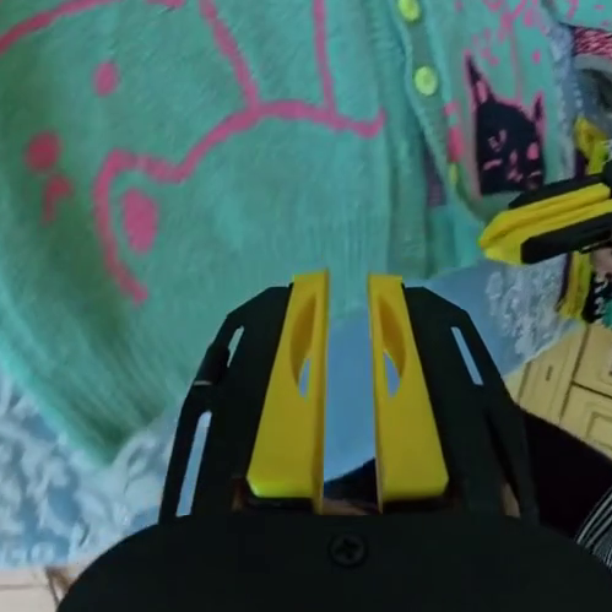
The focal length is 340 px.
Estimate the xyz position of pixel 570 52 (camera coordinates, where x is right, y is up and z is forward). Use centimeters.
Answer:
(55.9, 55.3, 47.2)

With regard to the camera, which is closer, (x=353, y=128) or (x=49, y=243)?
(x=49, y=243)

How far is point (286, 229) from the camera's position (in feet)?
0.809

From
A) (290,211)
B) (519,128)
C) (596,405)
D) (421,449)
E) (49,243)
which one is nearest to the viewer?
(421,449)

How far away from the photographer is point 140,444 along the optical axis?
25.0cm

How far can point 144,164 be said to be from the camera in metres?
0.181

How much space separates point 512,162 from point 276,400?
46.7 cm

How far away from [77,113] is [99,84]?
21 mm

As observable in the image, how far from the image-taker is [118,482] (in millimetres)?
243

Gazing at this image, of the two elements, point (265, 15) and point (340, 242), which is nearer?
point (265, 15)

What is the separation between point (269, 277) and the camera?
0.247m

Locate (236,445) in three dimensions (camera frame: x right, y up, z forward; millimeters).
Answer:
(-16, -31, 73)

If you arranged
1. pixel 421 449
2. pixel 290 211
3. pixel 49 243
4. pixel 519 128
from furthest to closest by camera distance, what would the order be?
pixel 519 128 > pixel 290 211 > pixel 49 243 > pixel 421 449

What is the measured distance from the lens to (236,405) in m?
0.081

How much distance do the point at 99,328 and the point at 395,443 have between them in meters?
0.193

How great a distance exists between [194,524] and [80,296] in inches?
6.98

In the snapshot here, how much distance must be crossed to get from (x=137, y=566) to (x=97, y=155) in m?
0.197

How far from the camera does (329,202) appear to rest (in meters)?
0.259

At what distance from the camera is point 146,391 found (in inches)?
8.71

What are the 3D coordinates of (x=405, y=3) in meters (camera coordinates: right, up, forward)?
(0.084, 0.282, 0.235)

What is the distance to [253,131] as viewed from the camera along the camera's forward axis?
21.3 cm

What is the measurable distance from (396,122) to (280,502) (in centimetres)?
30.4

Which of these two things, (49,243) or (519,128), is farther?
(519,128)
